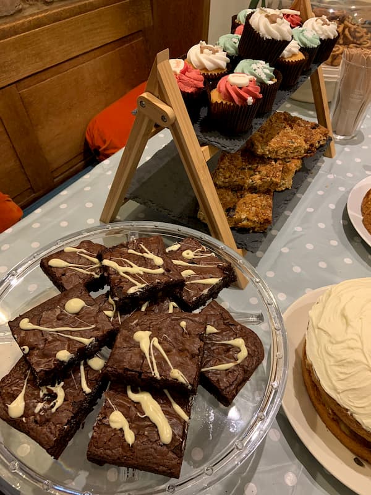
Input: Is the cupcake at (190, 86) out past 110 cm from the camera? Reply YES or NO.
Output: NO.
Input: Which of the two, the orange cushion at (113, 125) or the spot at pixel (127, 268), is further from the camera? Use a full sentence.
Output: Between the orange cushion at (113, 125) and the spot at pixel (127, 268), the one lying at greater depth is the orange cushion at (113, 125).
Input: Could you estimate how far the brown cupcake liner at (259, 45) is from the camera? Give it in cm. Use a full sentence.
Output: The estimated depth of the brown cupcake liner at (259, 45) from the camera is 64.1 cm.
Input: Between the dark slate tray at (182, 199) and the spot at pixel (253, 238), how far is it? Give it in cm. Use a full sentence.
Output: The vector from the spot at pixel (253, 238) to the dark slate tray at (182, 199) has a length of 11.6 cm.
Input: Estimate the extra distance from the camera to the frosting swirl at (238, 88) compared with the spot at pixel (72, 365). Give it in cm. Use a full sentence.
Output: How much farther the frosting swirl at (238, 88) is than the spot at pixel (72, 365) from the camera: 9.5 cm.
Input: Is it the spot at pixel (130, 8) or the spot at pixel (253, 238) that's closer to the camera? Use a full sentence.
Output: When the spot at pixel (130, 8) and the spot at pixel (253, 238) are compared by distance to the camera, the closer is the spot at pixel (253, 238).
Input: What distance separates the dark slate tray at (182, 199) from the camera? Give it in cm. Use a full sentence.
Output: The camera is separated from the dark slate tray at (182, 199) by 66.3 cm.
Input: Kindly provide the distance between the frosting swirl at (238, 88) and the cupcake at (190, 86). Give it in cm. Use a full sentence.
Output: The segment joining the frosting swirl at (238, 88) and the cupcake at (190, 86) has a length of 6.1 cm.
